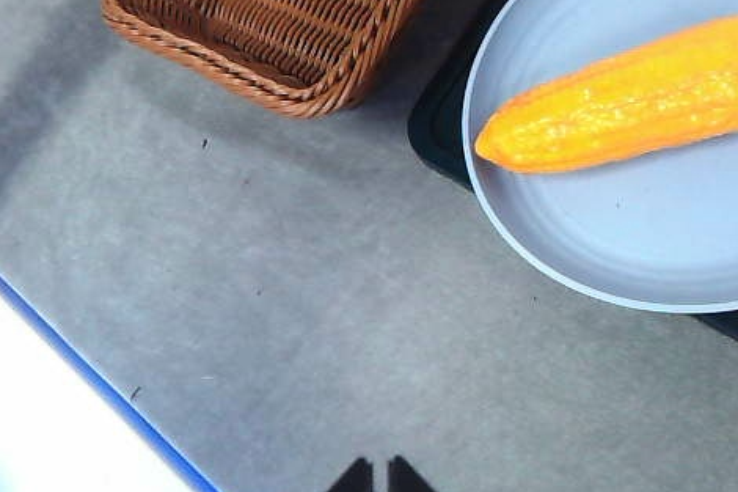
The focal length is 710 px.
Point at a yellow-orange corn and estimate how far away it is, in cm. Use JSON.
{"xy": [726, 74], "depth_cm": 28.5}
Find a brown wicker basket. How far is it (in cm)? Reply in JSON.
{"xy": [289, 18], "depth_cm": 43.3}
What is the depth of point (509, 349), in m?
0.340
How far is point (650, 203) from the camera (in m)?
0.324
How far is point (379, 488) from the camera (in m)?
0.106
